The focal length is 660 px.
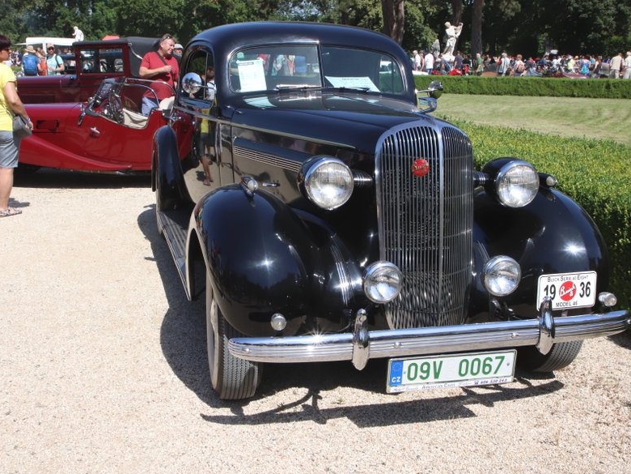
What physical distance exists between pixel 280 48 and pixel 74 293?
2505 millimetres

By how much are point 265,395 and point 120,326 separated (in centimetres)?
144

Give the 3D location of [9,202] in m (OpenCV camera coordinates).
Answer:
(-3.88, -0.43, 8.22)

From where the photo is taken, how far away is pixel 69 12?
70672 millimetres

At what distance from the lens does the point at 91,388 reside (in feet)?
12.2

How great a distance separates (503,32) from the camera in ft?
185

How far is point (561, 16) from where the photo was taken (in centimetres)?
5059

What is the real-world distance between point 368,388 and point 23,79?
10639 mm

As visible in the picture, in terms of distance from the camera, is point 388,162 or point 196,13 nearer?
point 388,162

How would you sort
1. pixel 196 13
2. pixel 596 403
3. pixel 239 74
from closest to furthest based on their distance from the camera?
pixel 596 403 < pixel 239 74 < pixel 196 13

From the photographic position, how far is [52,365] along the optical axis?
3.99m

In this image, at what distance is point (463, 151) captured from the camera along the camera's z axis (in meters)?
3.43

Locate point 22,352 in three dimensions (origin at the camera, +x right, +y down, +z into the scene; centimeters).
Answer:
(-187, 73, 415)

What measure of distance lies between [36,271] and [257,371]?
3125 millimetres

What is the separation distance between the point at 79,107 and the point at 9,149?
2.02 m

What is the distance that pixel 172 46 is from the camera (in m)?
10.2

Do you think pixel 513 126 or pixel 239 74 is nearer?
pixel 239 74

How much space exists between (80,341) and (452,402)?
2.42m

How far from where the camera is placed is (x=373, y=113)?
3847 mm

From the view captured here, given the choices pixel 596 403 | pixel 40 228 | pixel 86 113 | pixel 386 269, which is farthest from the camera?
pixel 86 113

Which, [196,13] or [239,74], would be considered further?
[196,13]

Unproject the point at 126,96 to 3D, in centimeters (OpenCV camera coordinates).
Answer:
(-246, -183, 848)

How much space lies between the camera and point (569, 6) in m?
49.1
